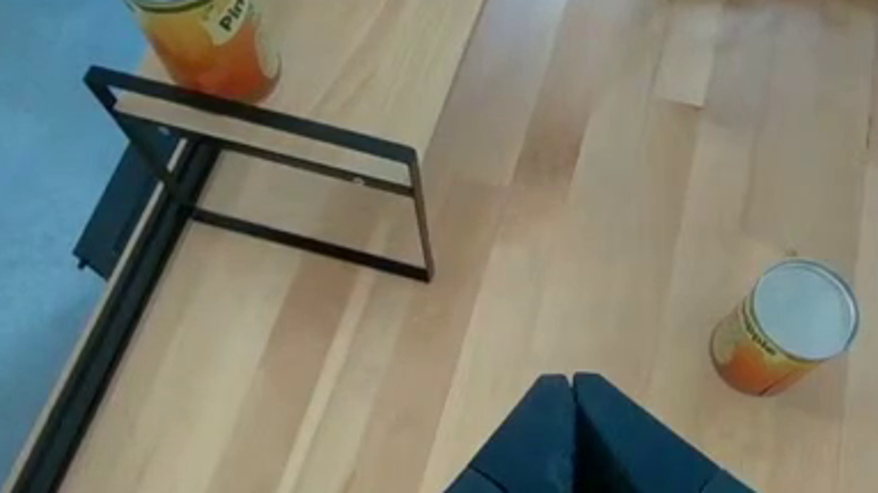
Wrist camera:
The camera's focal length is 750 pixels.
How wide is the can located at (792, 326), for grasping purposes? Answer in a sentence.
The breadth of the can located at (792, 326) is about 5.8 cm.

